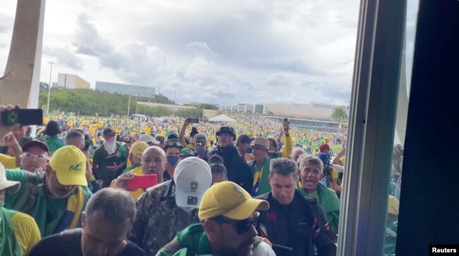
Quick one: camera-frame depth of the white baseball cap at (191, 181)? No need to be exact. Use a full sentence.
The depth of the white baseball cap at (191, 181) is 2.7 m.
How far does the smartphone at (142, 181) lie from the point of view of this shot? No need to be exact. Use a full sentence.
The photo places the smartphone at (142, 181) at a depth of 2.9 m.
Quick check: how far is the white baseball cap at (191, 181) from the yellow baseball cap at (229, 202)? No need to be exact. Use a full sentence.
The white baseball cap at (191, 181) and the yellow baseball cap at (229, 202) are 0.5 m apart.
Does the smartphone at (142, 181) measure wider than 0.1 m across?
No.
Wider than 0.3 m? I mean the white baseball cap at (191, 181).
No.
